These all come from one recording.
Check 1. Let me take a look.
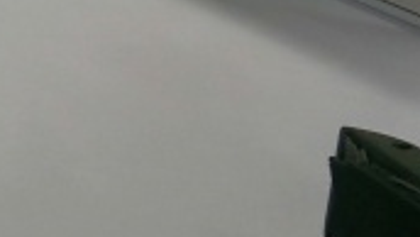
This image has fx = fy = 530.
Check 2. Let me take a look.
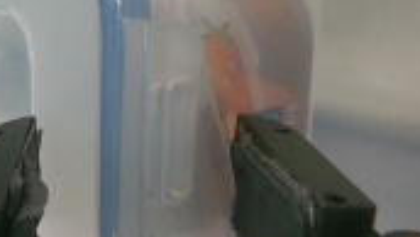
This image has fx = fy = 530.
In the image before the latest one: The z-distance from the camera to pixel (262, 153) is 218 millimetres.
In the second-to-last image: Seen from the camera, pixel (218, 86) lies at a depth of 234 millimetres.
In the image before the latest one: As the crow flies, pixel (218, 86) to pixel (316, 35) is 55 millimetres.
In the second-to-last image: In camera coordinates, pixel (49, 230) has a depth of 187 millimetres.
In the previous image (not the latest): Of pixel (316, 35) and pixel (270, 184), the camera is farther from pixel (316, 35).
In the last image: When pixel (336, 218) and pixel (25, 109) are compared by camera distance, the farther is pixel (25, 109).
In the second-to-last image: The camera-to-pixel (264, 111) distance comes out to 230 millimetres.
